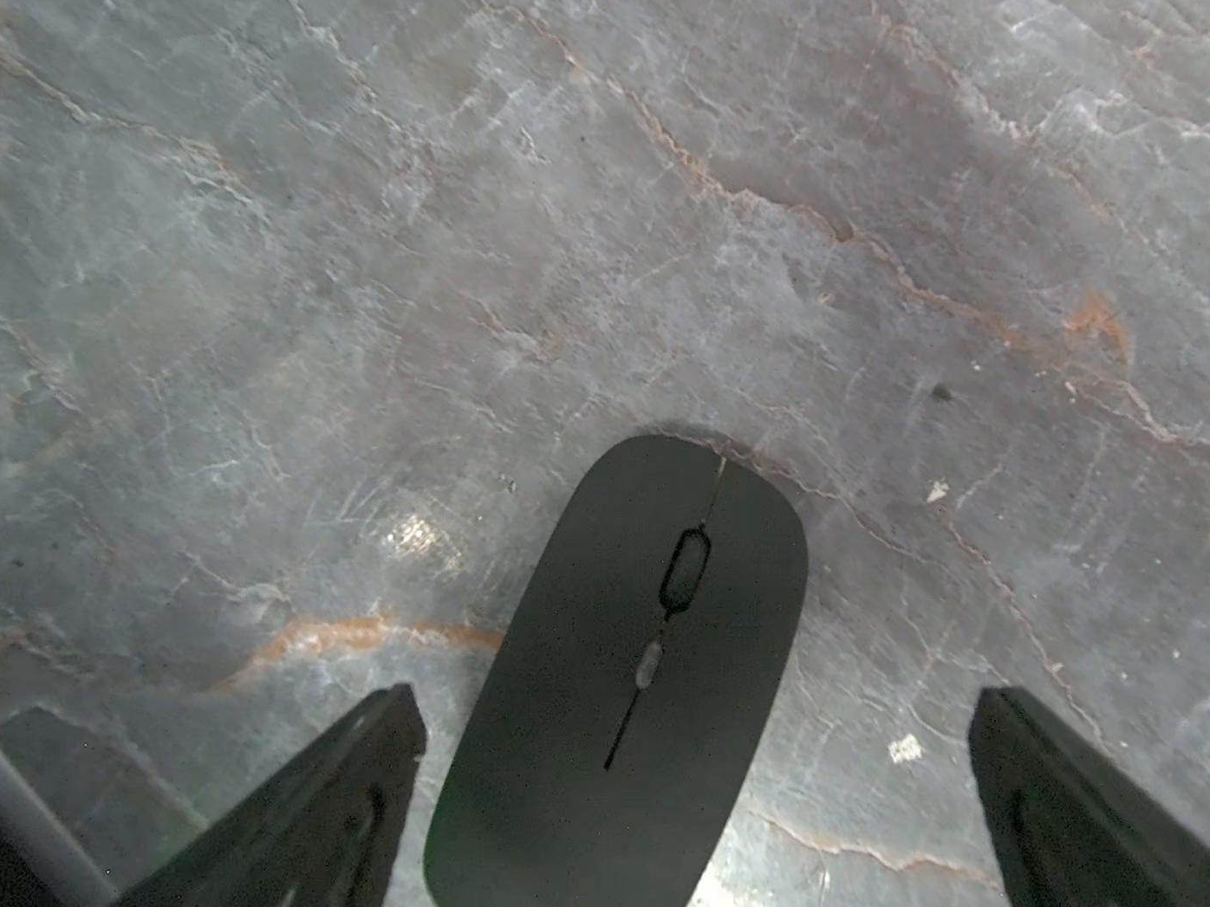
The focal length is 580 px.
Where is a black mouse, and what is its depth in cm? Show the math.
Position in the image: (627, 693)
Endpoints: (497, 653), (752, 757)
Apparent size = sqrt((752 - 497)^2 + (757 - 653)^2) = 275 px
True size ≈ 5.6 cm
Depth = focal length * true size / apparent size = 580 * 5.6 / 275 = 11.8 cm
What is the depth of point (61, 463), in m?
0.134
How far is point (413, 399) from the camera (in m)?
0.139
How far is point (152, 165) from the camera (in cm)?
13.8
